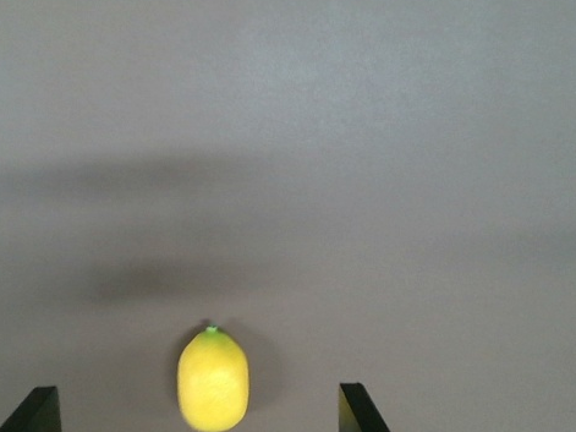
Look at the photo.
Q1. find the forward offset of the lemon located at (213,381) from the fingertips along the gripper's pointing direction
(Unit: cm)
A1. 20.6 cm

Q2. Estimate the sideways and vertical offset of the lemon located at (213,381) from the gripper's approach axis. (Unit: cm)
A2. 0.2 cm to the left, then 9.5 cm down

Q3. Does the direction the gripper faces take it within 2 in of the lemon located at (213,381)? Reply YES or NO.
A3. NO

